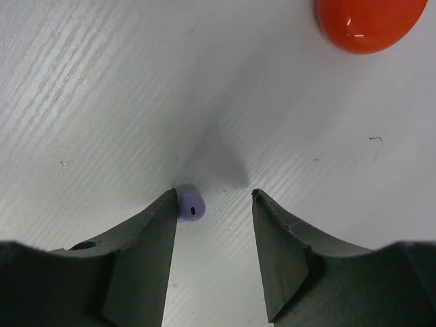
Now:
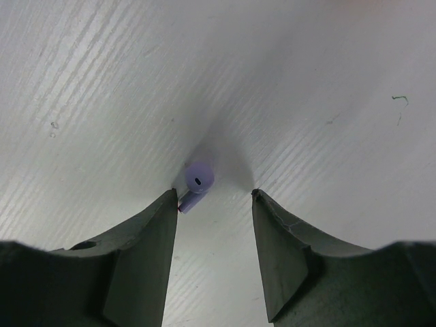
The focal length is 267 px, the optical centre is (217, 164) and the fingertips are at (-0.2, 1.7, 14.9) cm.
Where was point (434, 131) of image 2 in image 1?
[404, 166]
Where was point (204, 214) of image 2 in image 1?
[201, 243]
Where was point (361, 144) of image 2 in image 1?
[344, 177]
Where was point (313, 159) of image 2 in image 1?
[302, 191]
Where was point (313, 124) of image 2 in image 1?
[302, 161]
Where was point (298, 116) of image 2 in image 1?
[289, 154]
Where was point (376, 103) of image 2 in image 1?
[355, 143]
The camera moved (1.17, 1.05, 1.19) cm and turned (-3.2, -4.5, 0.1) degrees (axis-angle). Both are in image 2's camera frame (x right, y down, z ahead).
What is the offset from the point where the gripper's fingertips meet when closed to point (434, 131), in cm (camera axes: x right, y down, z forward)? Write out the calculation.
Match in image 1: (404, 166)
Lens distortion: small
Corrected for the turn = (404, 166) rotated by (3.2, 4.5, -0.1) degrees = (437, 150)
Disparity in y = 150 - 131 = 19 px
Pixels from centre = 150 - 164 = -14 px
Depth = (focal length * move down - pixels from centre * move ahead) / disparity = (267 * 1.05 - (-14) * 1.19) / 19 = (280.35 - (-16.66)) / 19 = 297.01 / 19 = 15.6 cm
Right of the camera = (x - centre x) * depth / focal length = (434 - 217) * 15.6 / 267 = 12.7 cm
Down from the camera = (y - centre y) * depth / focal length = (131 - 164) * 15.6 / 267 = -1.9 cm
From the fingertips = (right, down, depth) - fingertips = (12.7, -1.9, 15.6) - (-0.2, 1.7, 14.9) = (12.9, -3.6, 0.7) cm
Is that point where the fingertips would close? no
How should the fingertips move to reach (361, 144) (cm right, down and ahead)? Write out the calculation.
Match in image 1: (344, 177)
Lens distortion: small
Corrected for the turn = (344, 177) rotated by (3.2, 4.5, -0.1) degrees = (371, 162)
Disparity in y = 162 - 144 = 18 px
Pixels from centre = 162 - 164 = -2 px
Depth = (focal length * move down - pixels from centre * move ahead) / disparity = (267 * 1.05 - (-2) * 1.19) / 18 = (280.35 - (-2.38)) / 18 = 282.73 / 18 = 15.7 cm
Right of the camera = (x - centre x) * depth / focal length = (361 - 217) * 15.7 / 267 = 8.5 cm
Down from the camera = (y - centre y) * depth / focal length = (144 - 164) * 15.7 / 267 = -1.2 cm
From the fingertips = (right, down, depth) - fingertips = (8.5, -1.2, 15.7) - (-0.2, 1.7, 14.9) = (8.7, -2.9, 0.8) cm
Is that point where the fingertips would close? no
